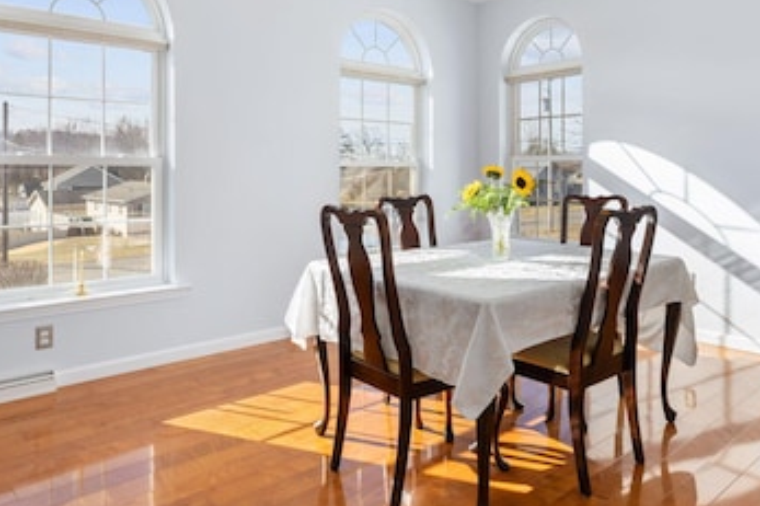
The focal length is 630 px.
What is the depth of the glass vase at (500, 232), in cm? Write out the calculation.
Endpoints: (501, 211), (501, 259)
Real size ~ 22.6 cm
Apparent size = 259 - 211 = 48 px
Depth = focal length * real size / apparent size = 630 * 22.6 / 48 = 296.6 cm
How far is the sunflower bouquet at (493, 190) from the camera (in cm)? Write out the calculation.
Endpoints: (461, 190), (534, 190)
Real size ~ 33.7 cm
Apparent size = 534 - 461 = 73 px
Depth = focal length * real size / apparent size = 630 * 33.7 / 73 = 290.8 cm
